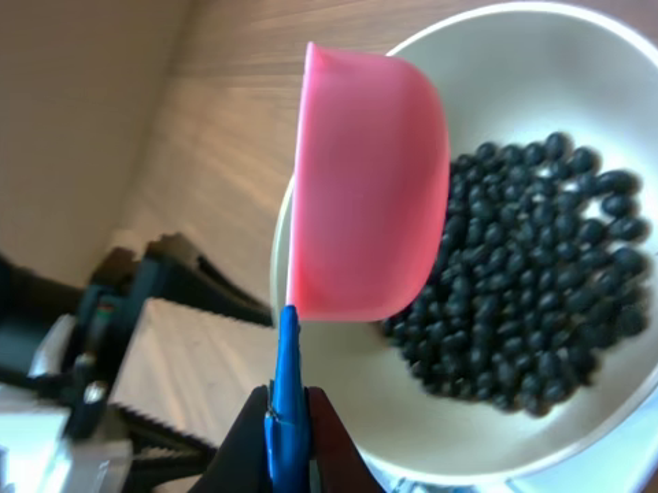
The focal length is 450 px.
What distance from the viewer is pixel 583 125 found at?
0.585ft

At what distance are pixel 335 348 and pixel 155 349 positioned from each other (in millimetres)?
444

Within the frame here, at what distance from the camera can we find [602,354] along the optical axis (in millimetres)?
166

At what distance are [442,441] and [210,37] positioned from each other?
67.5 centimetres

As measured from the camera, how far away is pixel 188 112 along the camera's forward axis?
0.672 metres

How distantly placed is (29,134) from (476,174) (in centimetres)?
77.7

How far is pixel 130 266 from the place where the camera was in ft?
0.726

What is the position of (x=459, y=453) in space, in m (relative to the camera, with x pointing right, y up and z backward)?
(0.044, -0.070, -0.153)

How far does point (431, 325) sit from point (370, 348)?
0.036 meters

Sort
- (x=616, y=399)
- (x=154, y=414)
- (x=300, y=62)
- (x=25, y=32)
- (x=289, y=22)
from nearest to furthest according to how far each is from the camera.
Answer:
(x=616, y=399) < (x=300, y=62) < (x=289, y=22) < (x=154, y=414) < (x=25, y=32)

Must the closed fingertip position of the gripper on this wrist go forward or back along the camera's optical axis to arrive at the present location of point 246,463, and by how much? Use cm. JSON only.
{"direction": "back", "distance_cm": 3.4}

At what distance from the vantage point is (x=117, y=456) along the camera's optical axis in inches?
5.92

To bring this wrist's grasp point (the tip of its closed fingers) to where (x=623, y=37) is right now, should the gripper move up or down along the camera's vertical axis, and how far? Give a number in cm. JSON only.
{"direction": "up", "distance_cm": 9.0}

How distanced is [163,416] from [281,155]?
1.127 ft

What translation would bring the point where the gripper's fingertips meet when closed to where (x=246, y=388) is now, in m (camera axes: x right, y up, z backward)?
(-0.068, -0.096, -0.309)

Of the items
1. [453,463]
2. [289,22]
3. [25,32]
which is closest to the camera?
[453,463]

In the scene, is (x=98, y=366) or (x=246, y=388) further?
(x=246, y=388)

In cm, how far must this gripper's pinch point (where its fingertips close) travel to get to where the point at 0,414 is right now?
11.5

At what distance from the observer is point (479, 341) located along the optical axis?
18.9 cm

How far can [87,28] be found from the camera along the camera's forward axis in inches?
27.43

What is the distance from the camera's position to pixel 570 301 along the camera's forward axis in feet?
0.566

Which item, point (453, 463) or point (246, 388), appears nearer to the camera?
point (453, 463)

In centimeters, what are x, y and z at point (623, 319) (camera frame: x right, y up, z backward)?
(10.1, -2.5, -16.2)

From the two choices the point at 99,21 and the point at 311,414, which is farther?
the point at 99,21

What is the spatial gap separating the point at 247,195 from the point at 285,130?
8.1 cm

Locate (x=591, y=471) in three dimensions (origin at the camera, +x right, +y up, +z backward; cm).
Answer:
(10.1, -8.7, -18.0)

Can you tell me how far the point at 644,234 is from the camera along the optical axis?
16.5 cm
